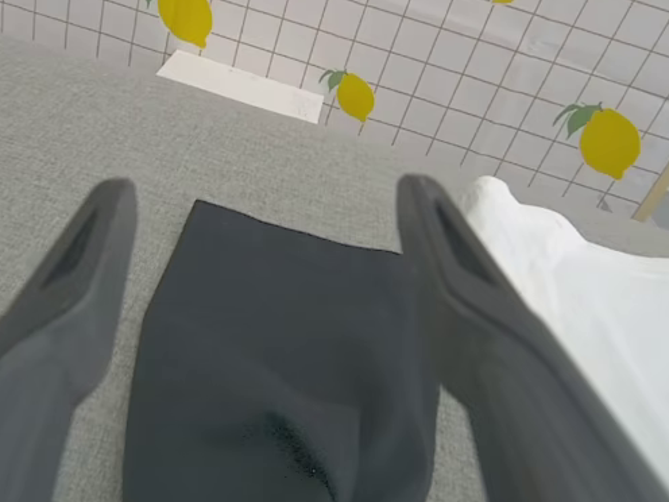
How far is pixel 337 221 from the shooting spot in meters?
0.317

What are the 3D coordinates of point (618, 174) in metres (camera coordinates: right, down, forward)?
(0.364, -0.102, 0.911)

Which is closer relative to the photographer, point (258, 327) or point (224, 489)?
point (224, 489)

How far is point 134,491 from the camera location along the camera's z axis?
0.182 metres

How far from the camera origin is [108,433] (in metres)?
0.200

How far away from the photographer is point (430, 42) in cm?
82.2

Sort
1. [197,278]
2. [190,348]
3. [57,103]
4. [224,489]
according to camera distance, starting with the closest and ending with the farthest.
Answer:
[224,489] → [190,348] → [197,278] → [57,103]

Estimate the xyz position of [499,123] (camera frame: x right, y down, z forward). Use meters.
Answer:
(0.211, -0.167, 0.881)

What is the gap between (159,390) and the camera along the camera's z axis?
20.7 centimetres

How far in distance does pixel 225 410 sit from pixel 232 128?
192mm

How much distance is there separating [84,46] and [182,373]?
78.1cm

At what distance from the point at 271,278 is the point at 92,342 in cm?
18.3

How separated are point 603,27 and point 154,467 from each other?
775 millimetres

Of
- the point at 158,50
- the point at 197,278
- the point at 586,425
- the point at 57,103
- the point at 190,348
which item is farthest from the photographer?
the point at 158,50

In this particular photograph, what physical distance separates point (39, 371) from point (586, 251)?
31.4 cm

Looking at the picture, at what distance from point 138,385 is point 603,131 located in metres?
0.799

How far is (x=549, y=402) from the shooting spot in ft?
0.252

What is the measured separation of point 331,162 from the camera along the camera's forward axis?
1.174ft

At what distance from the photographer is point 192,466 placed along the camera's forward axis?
191mm

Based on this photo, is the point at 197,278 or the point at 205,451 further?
the point at 197,278

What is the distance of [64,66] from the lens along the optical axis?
1.191ft

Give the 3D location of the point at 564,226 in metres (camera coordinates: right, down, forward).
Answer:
(0.114, -0.014, 0.356)
